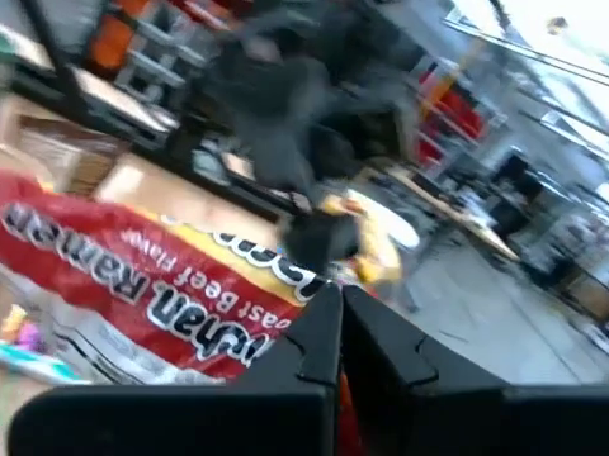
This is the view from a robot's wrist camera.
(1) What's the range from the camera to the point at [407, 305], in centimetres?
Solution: It's about 310.9cm away.
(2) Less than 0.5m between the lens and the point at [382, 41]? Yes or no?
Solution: yes
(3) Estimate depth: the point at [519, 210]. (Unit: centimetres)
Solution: Depth: 469.8cm.
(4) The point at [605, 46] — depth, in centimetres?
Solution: It's 395.3cm away.
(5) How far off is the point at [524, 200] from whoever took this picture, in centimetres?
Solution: 466.1cm, roughly.
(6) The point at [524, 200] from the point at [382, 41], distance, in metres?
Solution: I get 4.987m.
